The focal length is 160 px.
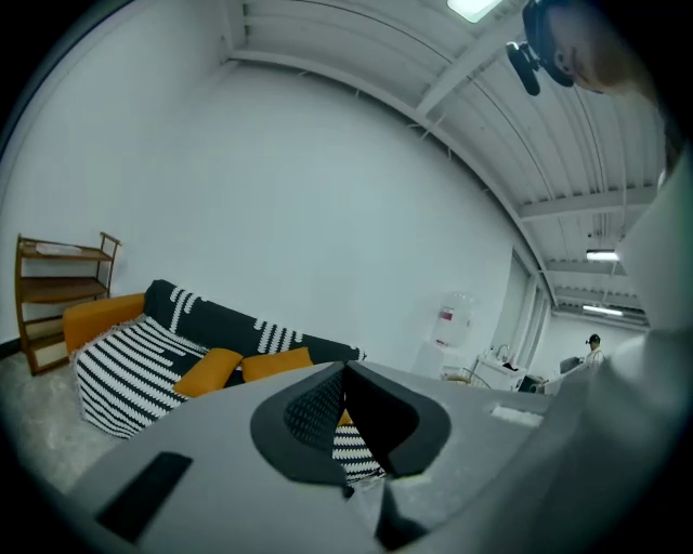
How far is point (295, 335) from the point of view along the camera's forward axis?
101.5 cm

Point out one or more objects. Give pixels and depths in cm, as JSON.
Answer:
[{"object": "small pillow", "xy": [211, 371], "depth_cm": 55.8}]

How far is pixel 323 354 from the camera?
1.029 meters

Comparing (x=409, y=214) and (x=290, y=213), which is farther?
(x=409, y=214)

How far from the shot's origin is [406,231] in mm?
1274

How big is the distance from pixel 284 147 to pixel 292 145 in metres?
0.067

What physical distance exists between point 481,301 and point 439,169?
1.534 metres

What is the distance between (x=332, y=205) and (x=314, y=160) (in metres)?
0.381

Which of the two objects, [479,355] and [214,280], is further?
[479,355]

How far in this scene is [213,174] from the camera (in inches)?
34.30

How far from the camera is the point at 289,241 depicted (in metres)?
1.041

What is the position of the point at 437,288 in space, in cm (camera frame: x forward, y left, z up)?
(137.9, -86.0, -9.0)

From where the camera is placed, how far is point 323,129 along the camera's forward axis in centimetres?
106.8

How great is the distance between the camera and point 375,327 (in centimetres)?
121.3

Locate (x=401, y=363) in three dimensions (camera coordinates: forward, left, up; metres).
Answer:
(1.287, -0.498, -0.727)

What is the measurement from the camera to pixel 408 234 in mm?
1280

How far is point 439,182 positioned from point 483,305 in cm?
147.7

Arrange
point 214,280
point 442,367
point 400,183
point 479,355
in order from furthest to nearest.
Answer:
point 479,355 > point 400,183 > point 442,367 > point 214,280
